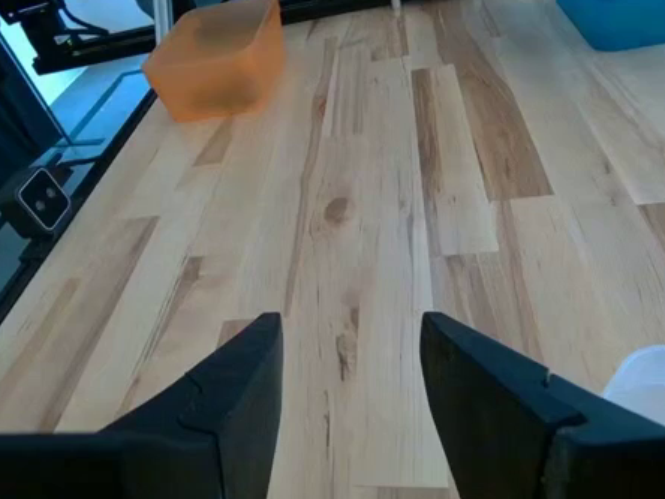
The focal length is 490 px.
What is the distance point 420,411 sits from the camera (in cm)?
24.5

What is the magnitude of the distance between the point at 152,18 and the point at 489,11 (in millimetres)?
547

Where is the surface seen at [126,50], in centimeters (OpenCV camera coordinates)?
(-33.0, -31.9, 76.0)

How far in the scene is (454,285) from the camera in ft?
0.977

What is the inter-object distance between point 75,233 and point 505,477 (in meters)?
0.435

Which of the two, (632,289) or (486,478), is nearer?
(486,478)

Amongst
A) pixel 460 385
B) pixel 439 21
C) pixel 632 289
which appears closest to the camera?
pixel 460 385

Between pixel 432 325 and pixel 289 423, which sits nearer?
pixel 432 325

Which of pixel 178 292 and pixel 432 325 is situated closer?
pixel 432 325

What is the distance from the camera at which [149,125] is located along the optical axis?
1.813 ft

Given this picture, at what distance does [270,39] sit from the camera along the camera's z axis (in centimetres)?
54.6

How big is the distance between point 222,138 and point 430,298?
0.982 feet

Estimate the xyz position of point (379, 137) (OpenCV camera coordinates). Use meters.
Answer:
(0.042, -0.100, 0.435)

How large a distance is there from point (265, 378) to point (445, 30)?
58.3cm

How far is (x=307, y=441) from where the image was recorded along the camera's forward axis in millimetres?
244

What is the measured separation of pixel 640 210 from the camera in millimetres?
312

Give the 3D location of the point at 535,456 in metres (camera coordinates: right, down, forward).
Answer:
(0.026, 0.027, 0.063)

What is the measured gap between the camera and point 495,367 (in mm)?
77

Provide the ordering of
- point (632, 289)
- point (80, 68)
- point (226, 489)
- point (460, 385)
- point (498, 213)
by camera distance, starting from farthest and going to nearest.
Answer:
point (80, 68) → point (498, 213) → point (632, 289) → point (460, 385) → point (226, 489)

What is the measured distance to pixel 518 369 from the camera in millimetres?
77

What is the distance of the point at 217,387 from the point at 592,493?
0.156 feet

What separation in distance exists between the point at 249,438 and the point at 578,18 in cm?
56.9

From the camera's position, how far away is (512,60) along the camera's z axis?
1.601 feet
